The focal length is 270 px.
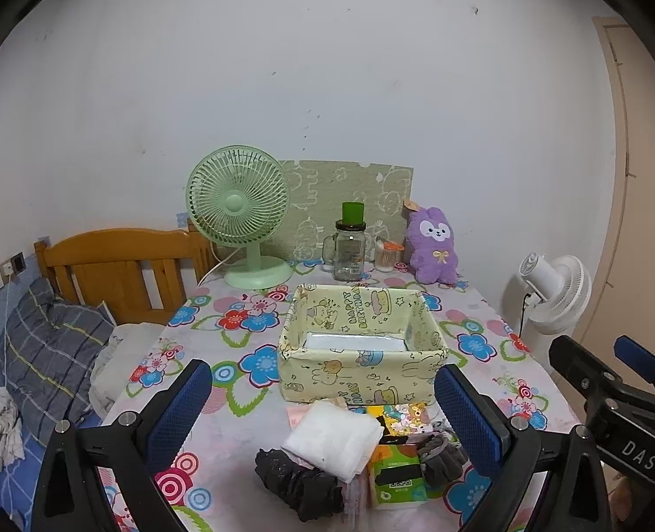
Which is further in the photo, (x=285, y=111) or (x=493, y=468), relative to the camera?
(x=285, y=111)

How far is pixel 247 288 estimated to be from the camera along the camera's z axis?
612 millimetres

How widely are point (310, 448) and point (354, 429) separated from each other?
1.93 inches

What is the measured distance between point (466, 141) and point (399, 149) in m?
0.220

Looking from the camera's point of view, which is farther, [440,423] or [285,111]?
[285,111]

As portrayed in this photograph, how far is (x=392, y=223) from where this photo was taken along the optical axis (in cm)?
76.0

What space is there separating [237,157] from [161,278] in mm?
530

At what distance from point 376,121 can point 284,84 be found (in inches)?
10.50

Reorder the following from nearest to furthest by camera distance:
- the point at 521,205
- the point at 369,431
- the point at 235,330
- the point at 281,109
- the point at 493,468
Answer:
the point at 493,468
the point at 369,431
the point at 235,330
the point at 281,109
the point at 521,205

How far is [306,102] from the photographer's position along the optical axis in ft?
2.037

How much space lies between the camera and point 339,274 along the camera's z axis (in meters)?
0.662

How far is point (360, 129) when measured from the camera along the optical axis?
65.5 centimetres

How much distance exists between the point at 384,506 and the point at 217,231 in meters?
0.535

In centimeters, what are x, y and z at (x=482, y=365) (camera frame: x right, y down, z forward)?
(26.3, 16.2, 37.6)

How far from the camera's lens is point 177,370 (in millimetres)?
351

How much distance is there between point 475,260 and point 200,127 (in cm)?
94.4

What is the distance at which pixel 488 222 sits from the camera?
29.94 inches

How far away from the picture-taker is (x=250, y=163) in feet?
1.554

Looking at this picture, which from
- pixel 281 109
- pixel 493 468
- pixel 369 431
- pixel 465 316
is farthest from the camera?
pixel 281 109

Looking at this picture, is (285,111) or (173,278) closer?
(285,111)

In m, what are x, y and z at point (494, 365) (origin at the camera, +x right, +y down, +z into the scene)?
(0.289, 0.165, 0.374)

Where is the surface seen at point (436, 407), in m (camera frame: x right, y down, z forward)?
(0.149, 0.188, 0.305)

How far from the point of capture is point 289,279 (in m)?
0.668
